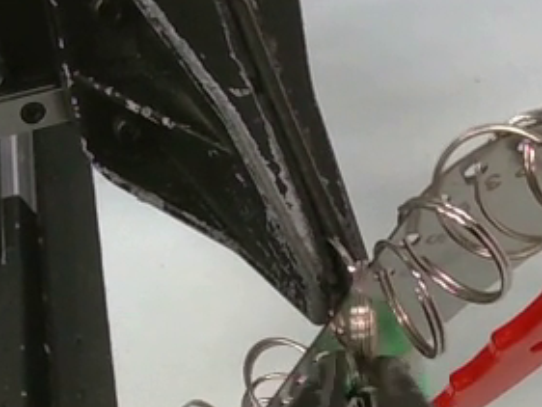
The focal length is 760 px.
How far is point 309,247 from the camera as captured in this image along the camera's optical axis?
0.147 metres

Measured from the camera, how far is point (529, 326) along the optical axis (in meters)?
0.173

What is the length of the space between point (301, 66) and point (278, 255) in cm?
3.8

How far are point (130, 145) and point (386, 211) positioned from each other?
0.215m

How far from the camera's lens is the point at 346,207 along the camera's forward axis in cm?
15.0

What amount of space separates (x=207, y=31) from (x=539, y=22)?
33.4 cm

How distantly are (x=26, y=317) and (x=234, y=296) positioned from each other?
0.105 metres

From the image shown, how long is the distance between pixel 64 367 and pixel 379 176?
0.184 m

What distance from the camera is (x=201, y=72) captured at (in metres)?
0.150

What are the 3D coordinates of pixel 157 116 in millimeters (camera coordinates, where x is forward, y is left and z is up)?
(181, 25, 19)

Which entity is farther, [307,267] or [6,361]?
[6,361]

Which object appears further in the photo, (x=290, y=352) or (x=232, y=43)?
(x=290, y=352)

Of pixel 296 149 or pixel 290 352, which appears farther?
pixel 290 352

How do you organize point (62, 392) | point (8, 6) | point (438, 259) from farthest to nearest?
point (62, 392) > point (8, 6) > point (438, 259)

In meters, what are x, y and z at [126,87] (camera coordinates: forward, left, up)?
(0.184, 0.033, 0.026)

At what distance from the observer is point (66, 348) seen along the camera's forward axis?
0.384 metres

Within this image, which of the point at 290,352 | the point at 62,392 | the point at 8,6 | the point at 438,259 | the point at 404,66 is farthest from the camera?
the point at 404,66

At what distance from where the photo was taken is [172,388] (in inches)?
13.77

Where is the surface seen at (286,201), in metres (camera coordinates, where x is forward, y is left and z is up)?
(0.147, -0.003, 0.000)

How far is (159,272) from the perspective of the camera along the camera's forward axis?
38.7cm

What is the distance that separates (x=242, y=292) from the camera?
0.372 meters

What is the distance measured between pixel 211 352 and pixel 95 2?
0.696 feet

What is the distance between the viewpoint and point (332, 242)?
14.8 centimetres
